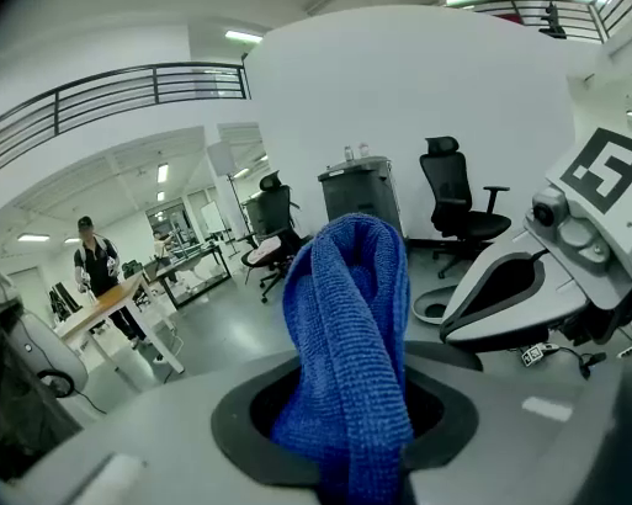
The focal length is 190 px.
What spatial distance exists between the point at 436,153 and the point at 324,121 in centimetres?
146.3

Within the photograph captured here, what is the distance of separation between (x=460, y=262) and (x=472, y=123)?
1.319 meters

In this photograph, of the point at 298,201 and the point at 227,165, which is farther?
the point at 298,201

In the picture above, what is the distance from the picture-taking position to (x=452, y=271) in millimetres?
1376

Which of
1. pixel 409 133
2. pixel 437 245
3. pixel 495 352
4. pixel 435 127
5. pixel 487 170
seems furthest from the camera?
pixel 437 245

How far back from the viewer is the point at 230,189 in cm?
260.1

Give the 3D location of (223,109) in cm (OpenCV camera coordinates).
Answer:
(-158.5, -234.9, 254.4)

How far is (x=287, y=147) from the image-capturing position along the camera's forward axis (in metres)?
2.685

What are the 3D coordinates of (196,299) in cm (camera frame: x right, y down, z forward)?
(-176.8, 67.4, 250.4)

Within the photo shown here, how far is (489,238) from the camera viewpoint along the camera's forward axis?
99.2 cm

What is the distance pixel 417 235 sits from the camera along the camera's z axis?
6.418 feet

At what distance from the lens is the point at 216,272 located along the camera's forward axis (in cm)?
299.1

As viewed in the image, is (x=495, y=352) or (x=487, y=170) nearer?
(x=495, y=352)

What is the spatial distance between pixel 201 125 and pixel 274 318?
2.981m

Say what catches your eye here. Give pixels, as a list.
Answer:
- blue cloth (345, 320)

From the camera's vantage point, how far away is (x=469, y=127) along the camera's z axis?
114.7 cm

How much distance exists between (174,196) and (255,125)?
165.37 inches

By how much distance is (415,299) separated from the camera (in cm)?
118.3
